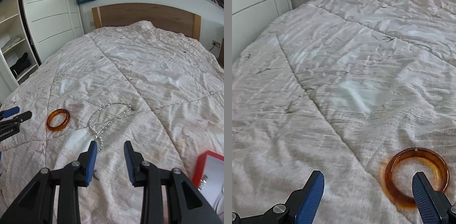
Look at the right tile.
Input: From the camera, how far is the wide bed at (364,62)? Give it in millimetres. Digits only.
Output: 367
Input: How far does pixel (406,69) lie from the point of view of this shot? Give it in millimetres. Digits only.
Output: 321
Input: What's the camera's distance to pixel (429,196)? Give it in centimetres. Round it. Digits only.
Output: 7
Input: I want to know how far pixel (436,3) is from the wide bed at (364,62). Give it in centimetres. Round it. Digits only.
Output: 81
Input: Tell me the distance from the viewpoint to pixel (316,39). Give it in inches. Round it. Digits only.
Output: 21
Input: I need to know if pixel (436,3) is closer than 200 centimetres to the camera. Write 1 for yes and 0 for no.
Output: 1
